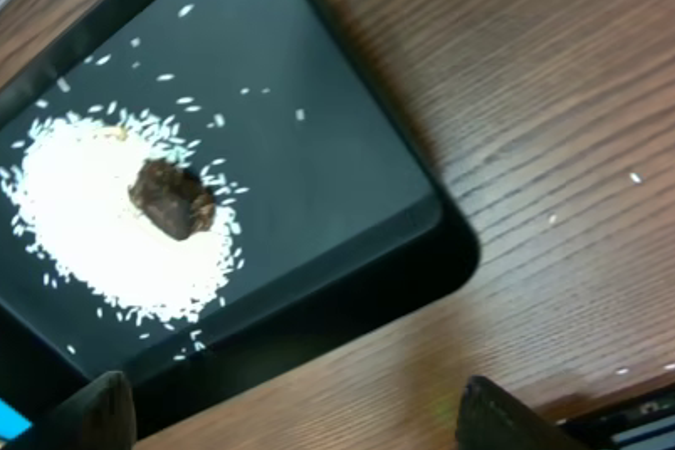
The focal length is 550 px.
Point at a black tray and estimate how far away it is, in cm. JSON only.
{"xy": [358, 240], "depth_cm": 28.5}
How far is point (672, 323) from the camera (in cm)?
30.1
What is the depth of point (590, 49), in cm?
23.2
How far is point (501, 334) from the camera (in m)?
0.313
